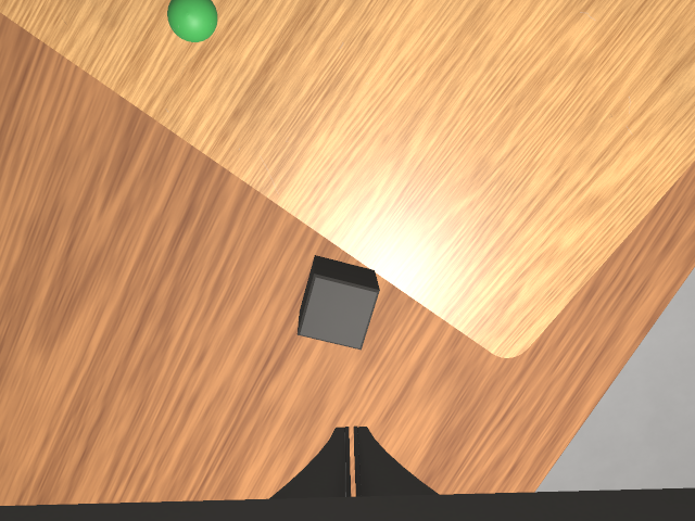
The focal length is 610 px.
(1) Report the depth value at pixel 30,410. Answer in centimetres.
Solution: 40.5
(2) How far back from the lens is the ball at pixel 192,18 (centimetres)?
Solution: 31.2
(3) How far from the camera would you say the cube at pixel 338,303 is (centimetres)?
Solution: 34.8
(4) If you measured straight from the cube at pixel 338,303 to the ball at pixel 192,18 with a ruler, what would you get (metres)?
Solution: 0.170
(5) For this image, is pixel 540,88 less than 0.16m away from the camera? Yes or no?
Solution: No
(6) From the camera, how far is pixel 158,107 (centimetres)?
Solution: 34.9
